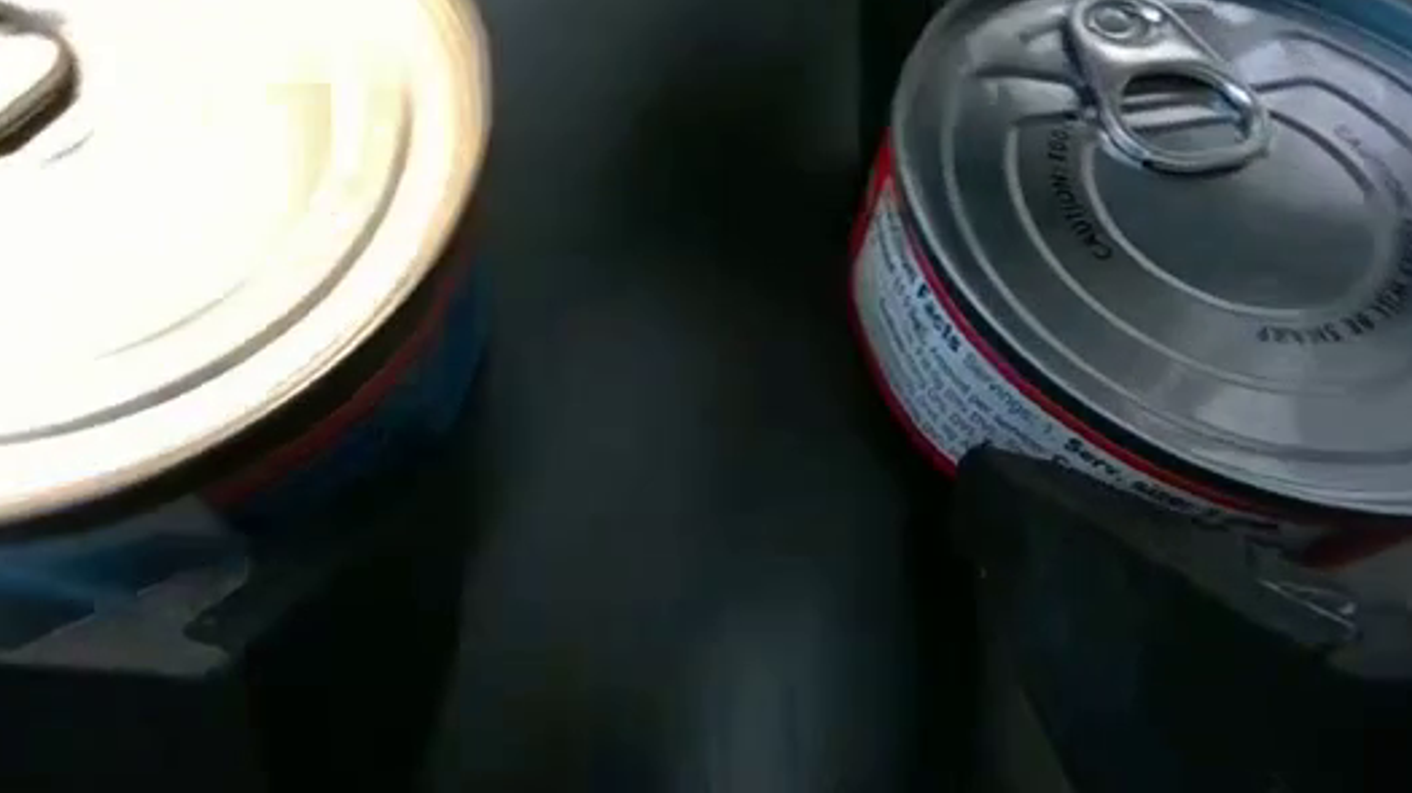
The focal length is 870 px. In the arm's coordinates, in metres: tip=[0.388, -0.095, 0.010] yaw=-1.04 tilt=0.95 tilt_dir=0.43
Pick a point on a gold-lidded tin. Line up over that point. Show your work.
Gold-lidded tin: at (98, 178)
Where the gripper would land: (704, 499)
Error right in the image ≈ -0.066 m
Error up in the image ≈ 0.010 m
Image right, in the arm's axes = (cos(yaw), sin(yaw)) = (cos(-1.04), sin(-1.04)) = (0.506, -0.862)
Image up, in the arm's axes = (-sin(yaw), cos(yaw)) = (0.862, 0.506)
Move = error right · image right + error up · image up = -0.066 · (0.506, -0.862) + 0.010 · (0.862, 0.506) = (-0.025, 0.062) m
Target = tip + move = (0.388, -0.095) + (-0.025, 0.062) = (0.363, -0.033) m
Distance to move = √((-0.025)² + 0.062²) = 0.067 m
Lined up already (within 0.02 m)? 0.067 ≥ 0.02, so no
